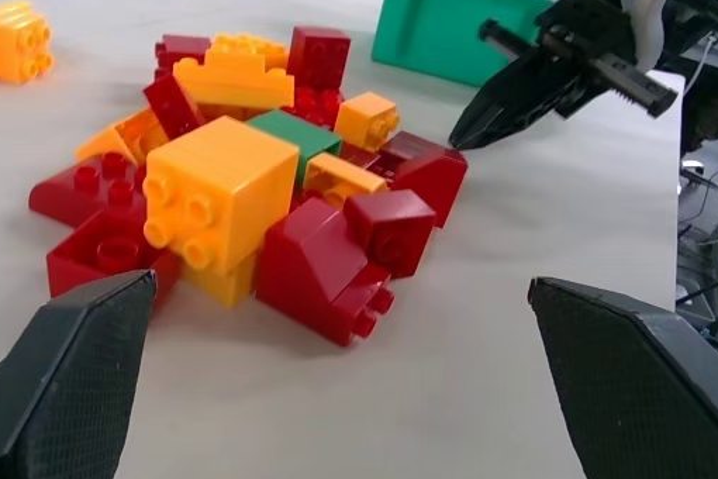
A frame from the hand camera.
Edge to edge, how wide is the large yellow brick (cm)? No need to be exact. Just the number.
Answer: 5
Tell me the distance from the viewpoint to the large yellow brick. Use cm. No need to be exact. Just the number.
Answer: 16
